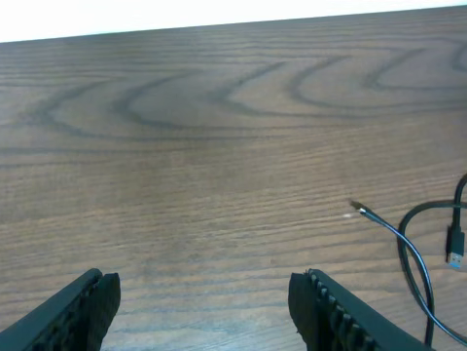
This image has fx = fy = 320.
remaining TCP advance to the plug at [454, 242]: 0.208 m
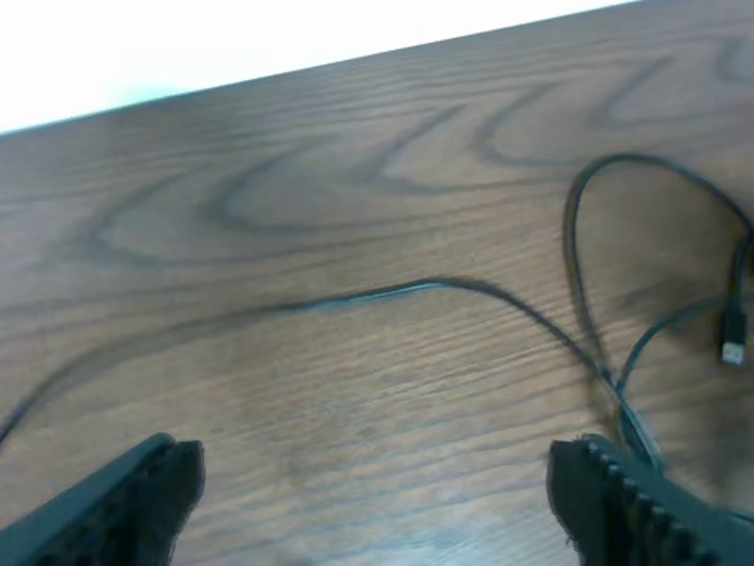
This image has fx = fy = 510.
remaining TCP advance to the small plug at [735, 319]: 0.246 m
